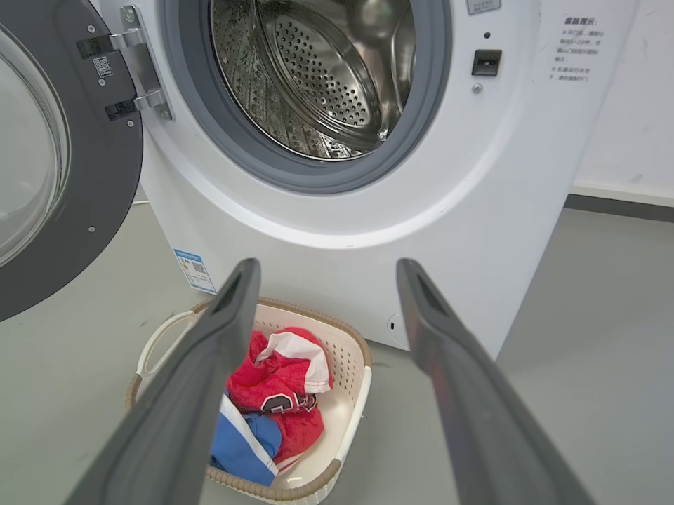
range to the surface at (636, 177): 84 cm
range to the surface at (328, 196): 47 cm
range to the surface at (83, 290): 81 cm
range to the surface at (314, 182): 46 cm
range to the surface at (238, 87): 63 cm
range to the surface at (281, 405): 49 cm
Euclidean the surface at (314, 182)–the surface at (83, 290): 71 cm
